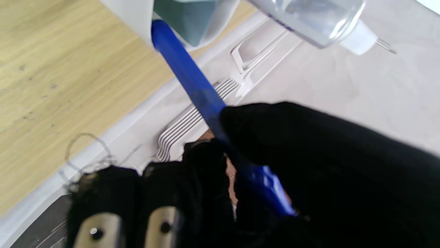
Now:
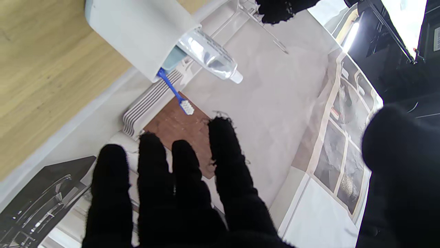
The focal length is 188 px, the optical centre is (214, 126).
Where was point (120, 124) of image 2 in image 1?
[154, 147]
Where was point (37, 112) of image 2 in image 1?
[27, 124]
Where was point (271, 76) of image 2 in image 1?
[369, 88]
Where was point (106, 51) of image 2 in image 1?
[126, 41]
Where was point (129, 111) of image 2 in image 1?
[167, 131]
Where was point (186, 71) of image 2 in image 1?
[245, 79]
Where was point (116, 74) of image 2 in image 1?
[152, 82]
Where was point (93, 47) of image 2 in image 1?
[99, 29]
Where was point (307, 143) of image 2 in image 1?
out of view
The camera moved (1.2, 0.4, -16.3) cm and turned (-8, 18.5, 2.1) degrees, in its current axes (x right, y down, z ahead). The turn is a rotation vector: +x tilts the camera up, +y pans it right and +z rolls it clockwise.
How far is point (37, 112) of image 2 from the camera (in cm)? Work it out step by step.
Same point in image 1: (27, 124)
Lens distortion: small
Corrected for the turn = (27, 124) rotated by (8, -18.5, -2.1) degrees = (-165, 101)
Parallax in x = -165 − 37 = -202 px
Pixels from centre = -165 − 214 = -379 px
Depth = (focal length × move right − pixels from centre × move ahead) ÷ parallax = (188 × 1.2 − (-379) × (-16.3)) ÷ (-202) = (225.6 − 6177.7) ÷ (-202) = -5952.1 ÷ (-202) = 29.5 cm
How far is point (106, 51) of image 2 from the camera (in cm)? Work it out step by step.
Same point in image 1: (126, 41)
Lens distortion: small
Corrected for the turn = (126, 41) rotated by (8, -18.5, -2.1) degrees = (15, -16)
Parallax in x = 15 − 106 = -91 px
Pixels from centre = 15 − 214 = -199 px
Depth = (focal length × move right − pixels from centre × move ahead) ÷ parallax = (188 × 1.2 − (-199) × (-16.3)) ÷ (-91) = (225.6 − 3243.7) ÷ (-91) = -3018.1 ÷ (-91) = 33.2 cm
